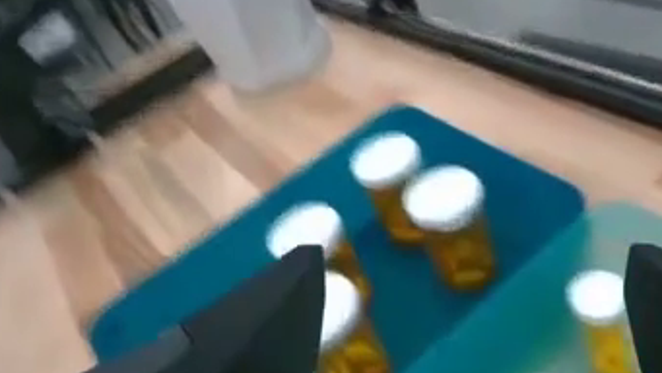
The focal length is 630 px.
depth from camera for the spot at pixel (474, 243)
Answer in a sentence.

From the viewpoint of this photo, the spot at pixel (474, 243) is 37 cm away.

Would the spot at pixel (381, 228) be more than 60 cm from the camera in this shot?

No.

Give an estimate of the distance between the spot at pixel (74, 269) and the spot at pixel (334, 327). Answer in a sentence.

The distance of the spot at pixel (74, 269) from the spot at pixel (334, 327) is about 31 cm.

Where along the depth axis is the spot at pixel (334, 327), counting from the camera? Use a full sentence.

The camera's distance to the spot at pixel (334, 327) comes out to 32 cm.

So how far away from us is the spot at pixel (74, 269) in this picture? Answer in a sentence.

The distance between the lens and the spot at pixel (74, 269) is 55 cm.

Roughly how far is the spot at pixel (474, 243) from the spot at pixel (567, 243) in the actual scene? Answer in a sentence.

The straight-line distance between the spot at pixel (474, 243) and the spot at pixel (567, 243) is 6 cm.

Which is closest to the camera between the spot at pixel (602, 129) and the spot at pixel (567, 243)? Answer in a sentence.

Of the spot at pixel (602, 129) and the spot at pixel (567, 243), the shallower in depth is the spot at pixel (567, 243).

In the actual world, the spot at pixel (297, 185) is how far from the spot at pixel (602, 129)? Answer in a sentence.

A string stretched from the spot at pixel (297, 185) to the spot at pixel (602, 129) would measure 23 cm.

